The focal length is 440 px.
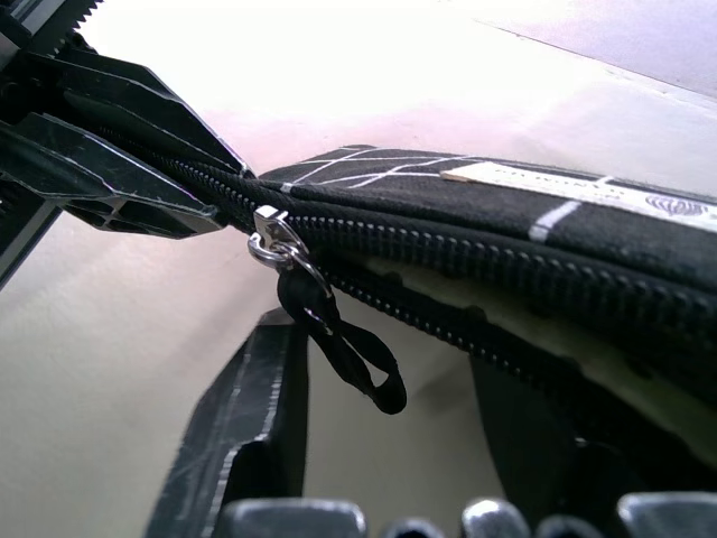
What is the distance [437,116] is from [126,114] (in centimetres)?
15.1

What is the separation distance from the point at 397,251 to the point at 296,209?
23 mm

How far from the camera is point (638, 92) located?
0.19 m

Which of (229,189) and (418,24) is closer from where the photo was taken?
(229,189)

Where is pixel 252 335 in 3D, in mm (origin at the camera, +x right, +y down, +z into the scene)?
(-18, 12, 78)

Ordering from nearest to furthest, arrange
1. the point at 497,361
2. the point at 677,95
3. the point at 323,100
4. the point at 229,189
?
1. the point at 497,361
2. the point at 229,189
3. the point at 677,95
4. the point at 323,100

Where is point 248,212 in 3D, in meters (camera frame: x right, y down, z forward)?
(-0.021, -0.011, 0.089)

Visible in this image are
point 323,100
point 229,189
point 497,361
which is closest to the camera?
point 497,361

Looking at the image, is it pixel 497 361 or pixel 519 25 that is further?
pixel 519 25

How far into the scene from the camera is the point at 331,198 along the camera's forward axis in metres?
0.08

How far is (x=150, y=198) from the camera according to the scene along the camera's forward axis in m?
0.09

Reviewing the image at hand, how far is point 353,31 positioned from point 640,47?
15.6 cm

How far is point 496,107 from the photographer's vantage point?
0.20m

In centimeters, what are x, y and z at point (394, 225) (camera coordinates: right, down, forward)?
(0.6, -0.7, 6.8)

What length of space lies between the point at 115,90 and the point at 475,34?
0.20 m

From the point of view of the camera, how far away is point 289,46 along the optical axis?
283 millimetres

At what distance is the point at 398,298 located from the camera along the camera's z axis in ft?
0.24

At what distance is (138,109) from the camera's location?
0.10 m

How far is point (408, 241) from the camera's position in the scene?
66mm

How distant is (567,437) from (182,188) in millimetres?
85

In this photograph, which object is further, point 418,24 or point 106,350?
point 418,24

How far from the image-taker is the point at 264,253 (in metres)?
0.08

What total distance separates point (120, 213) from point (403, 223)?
0.07 meters
